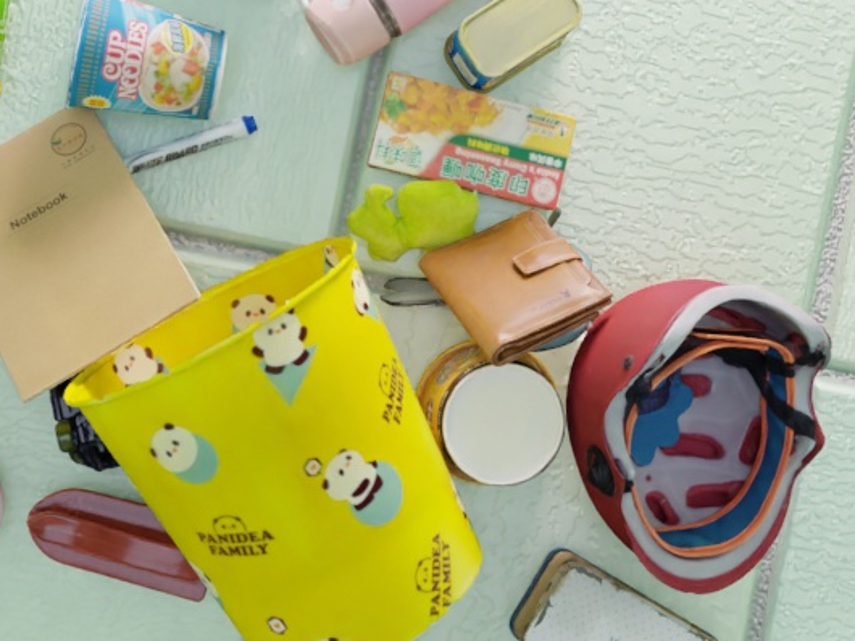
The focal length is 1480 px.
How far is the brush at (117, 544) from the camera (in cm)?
113.0
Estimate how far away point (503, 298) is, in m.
1.170
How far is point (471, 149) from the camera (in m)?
1.172
